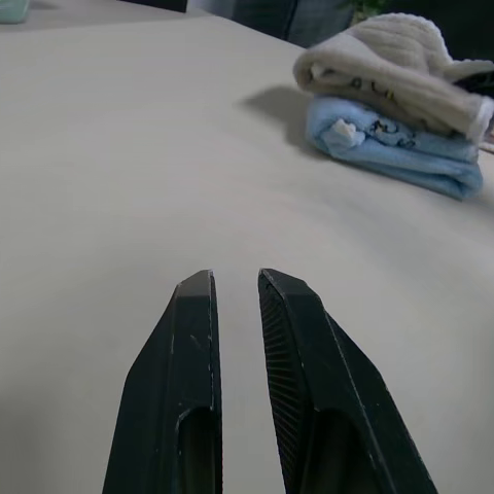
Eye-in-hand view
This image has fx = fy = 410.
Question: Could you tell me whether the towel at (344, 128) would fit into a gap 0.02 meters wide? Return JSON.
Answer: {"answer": false}

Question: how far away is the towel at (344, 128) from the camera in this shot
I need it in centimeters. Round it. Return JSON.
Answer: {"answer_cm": 33}

